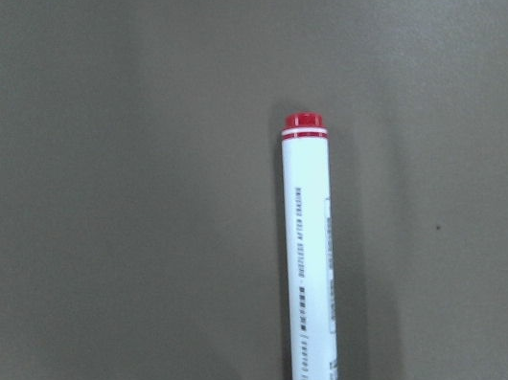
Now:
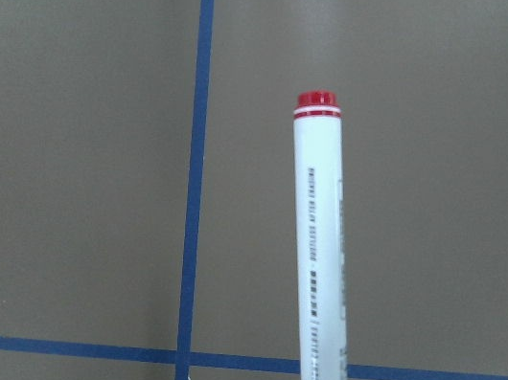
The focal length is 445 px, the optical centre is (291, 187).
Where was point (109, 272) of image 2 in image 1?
out of view
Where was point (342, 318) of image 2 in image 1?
moved
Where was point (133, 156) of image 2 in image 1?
out of view
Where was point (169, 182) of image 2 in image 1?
out of view
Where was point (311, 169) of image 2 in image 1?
moved
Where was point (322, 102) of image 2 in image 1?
moved
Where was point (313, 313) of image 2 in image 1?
moved
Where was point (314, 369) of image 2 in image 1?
moved
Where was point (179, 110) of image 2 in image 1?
out of view
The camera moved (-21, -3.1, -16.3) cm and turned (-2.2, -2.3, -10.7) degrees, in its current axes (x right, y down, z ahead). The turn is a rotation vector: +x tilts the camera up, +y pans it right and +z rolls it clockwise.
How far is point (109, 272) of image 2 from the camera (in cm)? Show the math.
Match in image 1: out of view, so can't triangulate
Estimated depth ≈ 33.4 cm
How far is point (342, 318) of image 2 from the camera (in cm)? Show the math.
Match in image 1: it moved, so can't triangulate
Estimated depth ≈ 12.9 cm
